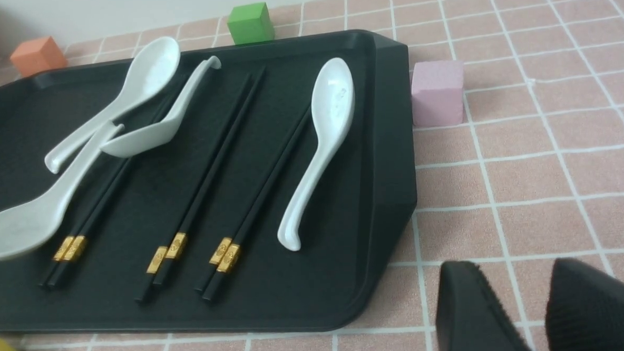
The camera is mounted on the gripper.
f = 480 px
tray position in the image ... (x=389, y=143)
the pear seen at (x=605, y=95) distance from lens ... not in view
